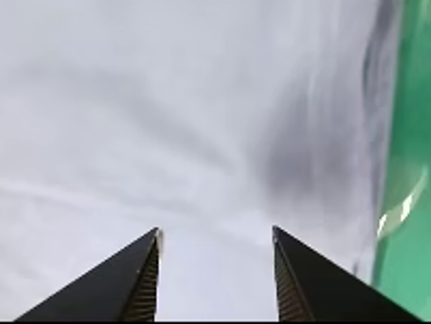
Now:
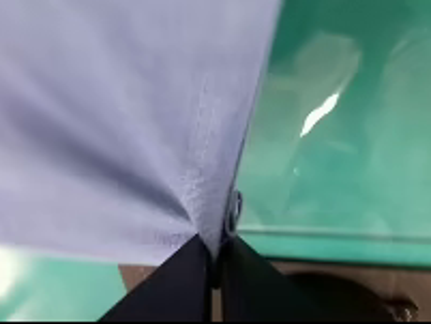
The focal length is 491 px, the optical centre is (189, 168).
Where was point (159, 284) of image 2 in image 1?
on the gripper
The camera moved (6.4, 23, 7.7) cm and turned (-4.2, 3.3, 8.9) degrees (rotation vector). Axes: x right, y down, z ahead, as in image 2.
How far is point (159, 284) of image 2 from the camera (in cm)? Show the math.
Match in image 1: it moves with the camera, so can't triangulate
Estimated depth ≈ 12.1 cm
